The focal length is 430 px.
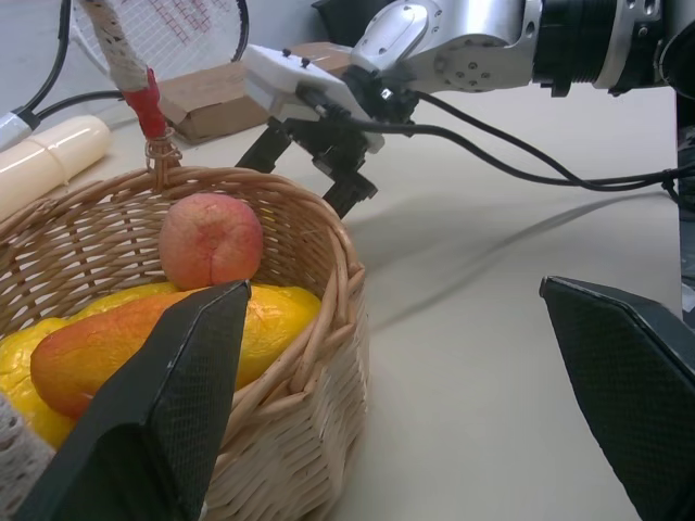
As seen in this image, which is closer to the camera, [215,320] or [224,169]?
[215,320]

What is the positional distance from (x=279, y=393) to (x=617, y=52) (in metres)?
0.264

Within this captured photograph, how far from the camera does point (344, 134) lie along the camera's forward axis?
0.913 feet

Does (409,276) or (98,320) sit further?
(409,276)

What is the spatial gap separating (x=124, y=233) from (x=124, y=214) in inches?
0.49

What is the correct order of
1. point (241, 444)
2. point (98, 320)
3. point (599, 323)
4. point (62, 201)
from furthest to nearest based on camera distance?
1. point (62, 201)
2. point (98, 320)
3. point (241, 444)
4. point (599, 323)

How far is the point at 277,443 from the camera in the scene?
13.8cm

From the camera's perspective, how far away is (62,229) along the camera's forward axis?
24.3 cm

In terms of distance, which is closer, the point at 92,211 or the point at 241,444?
the point at 241,444

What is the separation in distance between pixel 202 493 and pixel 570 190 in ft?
1.249

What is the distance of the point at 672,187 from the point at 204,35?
0.792 m

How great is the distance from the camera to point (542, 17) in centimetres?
24.2

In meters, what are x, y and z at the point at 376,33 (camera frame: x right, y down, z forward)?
(0.021, -0.152, 0.279)

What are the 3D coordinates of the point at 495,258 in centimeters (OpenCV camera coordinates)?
(11.0, -0.4, 31.2)

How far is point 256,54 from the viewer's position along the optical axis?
253mm

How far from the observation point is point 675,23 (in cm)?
22.3

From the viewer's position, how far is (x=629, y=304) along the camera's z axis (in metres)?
0.073

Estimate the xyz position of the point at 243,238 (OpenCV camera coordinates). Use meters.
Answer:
(-0.055, -0.014, 0.236)

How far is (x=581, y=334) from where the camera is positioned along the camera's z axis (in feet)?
0.280

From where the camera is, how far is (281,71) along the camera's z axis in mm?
243

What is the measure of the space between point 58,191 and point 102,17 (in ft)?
1.205

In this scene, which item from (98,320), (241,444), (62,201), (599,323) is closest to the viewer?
(599,323)

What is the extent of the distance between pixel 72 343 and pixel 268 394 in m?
0.089
